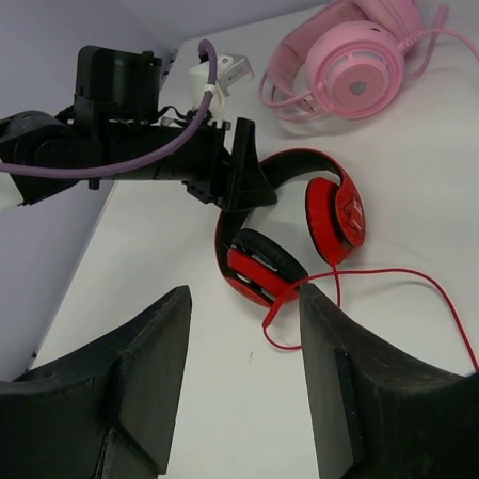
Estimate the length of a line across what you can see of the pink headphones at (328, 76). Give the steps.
Real span ≈ 20.6 cm
Edges: (279, 118), (415, 4)
Span in the image = √((415 - 279)² + (118 - 4)²) = 177 px
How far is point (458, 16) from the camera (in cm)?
46.8
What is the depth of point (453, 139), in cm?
41.4
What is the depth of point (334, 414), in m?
0.085
